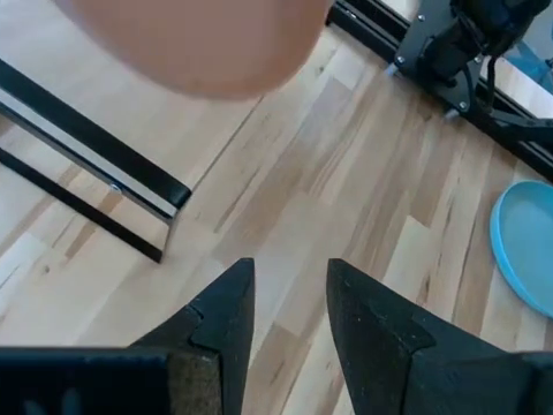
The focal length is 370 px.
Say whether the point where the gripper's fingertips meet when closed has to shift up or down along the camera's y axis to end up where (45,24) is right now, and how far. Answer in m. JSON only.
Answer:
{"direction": "up", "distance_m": 0.126}

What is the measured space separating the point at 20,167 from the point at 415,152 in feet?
1.46

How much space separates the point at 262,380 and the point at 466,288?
27.0 centimetres

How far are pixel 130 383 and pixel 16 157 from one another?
359 millimetres

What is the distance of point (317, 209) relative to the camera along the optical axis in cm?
41.0

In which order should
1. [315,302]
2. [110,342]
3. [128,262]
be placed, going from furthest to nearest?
[315,302] → [128,262] → [110,342]

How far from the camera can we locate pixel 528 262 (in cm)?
49.5

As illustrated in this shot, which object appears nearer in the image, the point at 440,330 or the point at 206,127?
the point at 440,330

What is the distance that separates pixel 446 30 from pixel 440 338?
1.714 feet

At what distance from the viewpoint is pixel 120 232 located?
325mm

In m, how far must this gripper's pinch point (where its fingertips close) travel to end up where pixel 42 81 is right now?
0.18

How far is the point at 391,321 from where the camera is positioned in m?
0.07

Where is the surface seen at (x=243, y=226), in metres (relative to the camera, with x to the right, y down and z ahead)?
(-0.033, 0.019, 0.371)

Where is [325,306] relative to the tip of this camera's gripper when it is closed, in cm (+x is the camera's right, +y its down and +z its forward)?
(4.3, 7.8, 26.3)

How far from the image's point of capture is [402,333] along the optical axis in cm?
6.5

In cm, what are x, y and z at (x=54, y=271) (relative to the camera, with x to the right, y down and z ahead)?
(-18.2, 5.3, 29.7)

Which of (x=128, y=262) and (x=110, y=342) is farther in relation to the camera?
(x=128, y=262)

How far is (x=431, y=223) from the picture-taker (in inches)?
18.17

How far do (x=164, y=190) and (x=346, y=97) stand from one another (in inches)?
14.64

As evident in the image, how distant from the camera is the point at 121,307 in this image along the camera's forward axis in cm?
30.6

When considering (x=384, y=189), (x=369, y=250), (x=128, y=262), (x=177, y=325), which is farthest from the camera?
(x=384, y=189)

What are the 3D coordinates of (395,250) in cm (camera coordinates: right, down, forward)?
(13.5, 4.9, 42.8)

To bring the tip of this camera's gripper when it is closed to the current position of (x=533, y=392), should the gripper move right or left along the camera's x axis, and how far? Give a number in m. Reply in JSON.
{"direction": "right", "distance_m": 0.020}

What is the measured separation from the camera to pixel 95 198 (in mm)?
328

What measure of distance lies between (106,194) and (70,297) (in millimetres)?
95

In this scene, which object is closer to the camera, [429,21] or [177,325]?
[177,325]

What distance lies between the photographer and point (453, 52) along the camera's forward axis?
1.595 ft
